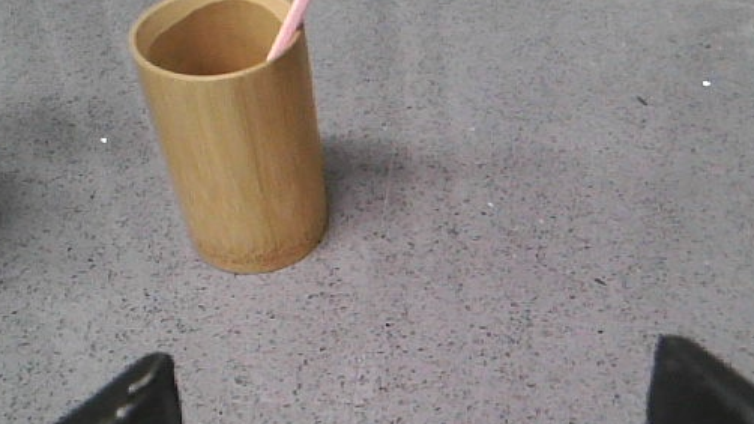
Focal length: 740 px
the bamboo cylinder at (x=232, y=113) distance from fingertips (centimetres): 22.9
